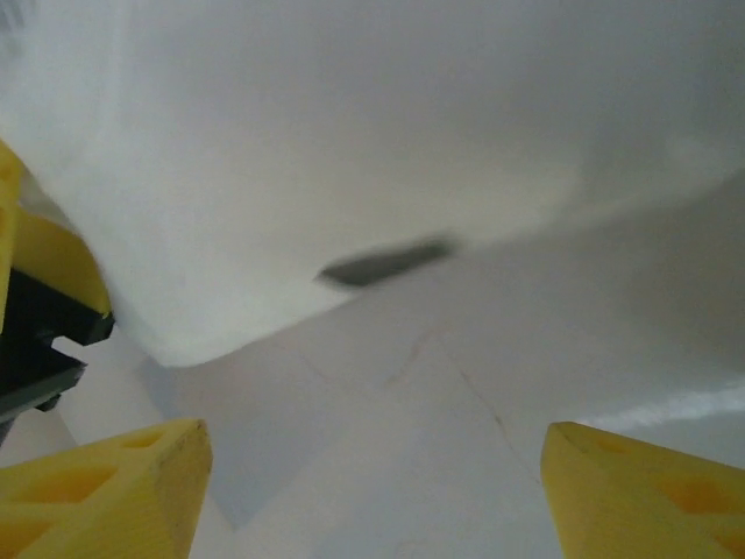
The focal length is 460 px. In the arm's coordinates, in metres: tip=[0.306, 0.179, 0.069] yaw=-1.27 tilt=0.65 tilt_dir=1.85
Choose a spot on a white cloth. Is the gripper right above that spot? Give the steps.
White cloth: at (306, 157)
Where the gripper would land: (486, 335)
Error right in the image ≈ -0.068 m
Error up in the image ≈ 0.042 m
Image right, in the arm's axes = (cos(yaw), sin(yaw)) = (cos(-1.27), sin(-1.27)) = (0.296, -0.955)
Image up, in the arm's axes = (-sin(yaw), cos(yaw)) = (0.955, 0.296)
Move = error right × image right + error up × image up = -0.068 × (0.296, -0.955) + 0.042 × (0.955, 0.296) = (0.020, 0.077) m
Goal = tip + move = (0.306, 0.179) + (0.020, 0.077) = (0.326, 0.256) m
Distance to move = √(0.020² + 0.077²) = 0.080 m
Lined up (within 0.02 m)? 0.080 ≥ 0.02, so no
